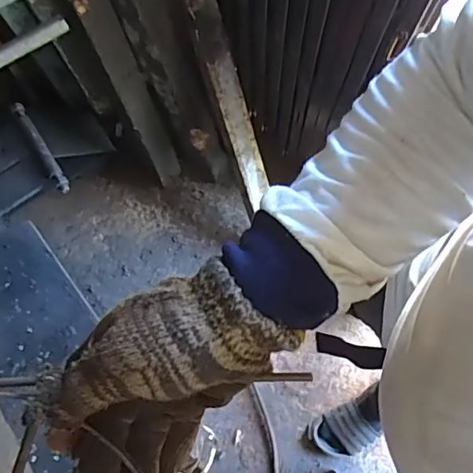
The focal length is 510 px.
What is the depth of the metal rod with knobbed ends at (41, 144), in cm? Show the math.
Endpoints: (14, 103), (67, 192)
True size ~ 19.4 cm
Apparent size = sqrt((67 - 14)**2 + (192 - 103)**2) = 104 px
Depth = focal length * true size / apparent size = 510 * 19.4 / 104 = 95.1 cm
